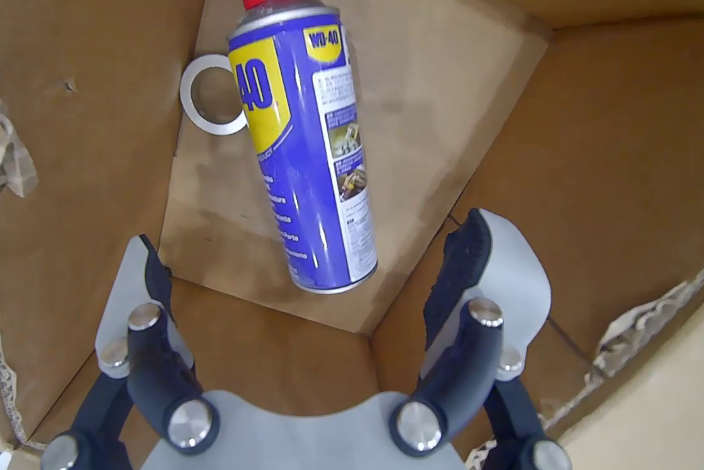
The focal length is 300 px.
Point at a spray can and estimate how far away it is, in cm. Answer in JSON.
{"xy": [289, 57], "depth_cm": 13.9}
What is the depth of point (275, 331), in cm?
27.0
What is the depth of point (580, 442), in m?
0.113
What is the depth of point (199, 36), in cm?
19.1
